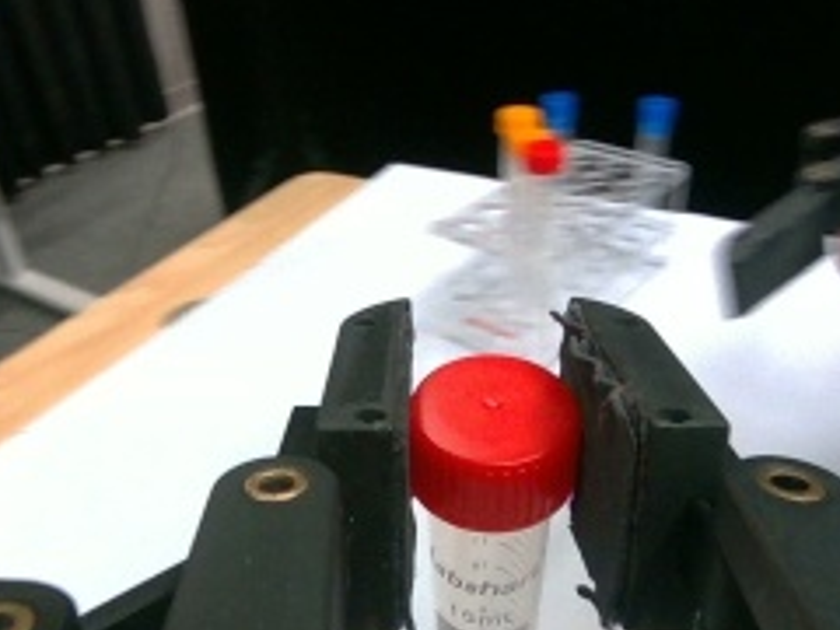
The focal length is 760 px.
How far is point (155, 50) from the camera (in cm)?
252.4
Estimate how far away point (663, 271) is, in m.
0.510
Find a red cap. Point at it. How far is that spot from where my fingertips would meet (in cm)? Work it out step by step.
Where the fingertips would meet: at (480, 391), depth ~ 11.4 cm
Red cap: at (495, 418), depth ~ 9.2 cm
Ahead = object depth - fingertip depth = 9.2 - 11.4 = -2.2 cm
Right of the fingertips ~ 0.0 cm
Down from the fingertips ~ 0.2 cm
Straight-line distance = sqrt(ahead**2 + right**2 + down**2) = sqrt((-2.2)**2 + 0.0**2 + 0.2**2) = 2.2 cm
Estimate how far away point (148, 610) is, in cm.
6.7
